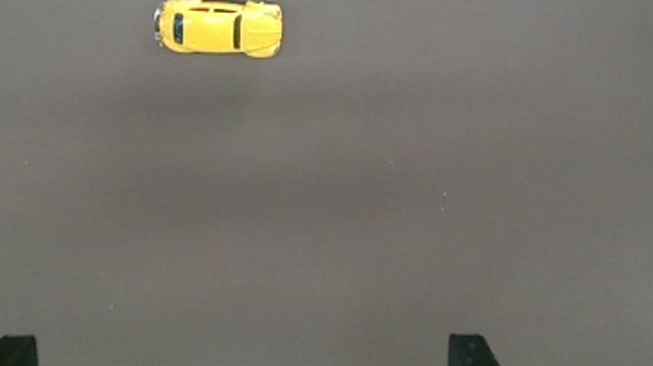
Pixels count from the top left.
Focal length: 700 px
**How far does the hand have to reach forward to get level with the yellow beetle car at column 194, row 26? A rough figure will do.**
42 centimetres forward.

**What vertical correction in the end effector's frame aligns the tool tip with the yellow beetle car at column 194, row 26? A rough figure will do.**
The up/down move of the end effector in its own frame that lines it up with the yellow beetle car at column 194, row 26 is 7 centimetres up.

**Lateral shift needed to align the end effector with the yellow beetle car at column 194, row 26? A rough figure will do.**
Roughly 7 centimetres left for the yellow beetle car at column 194, row 26.

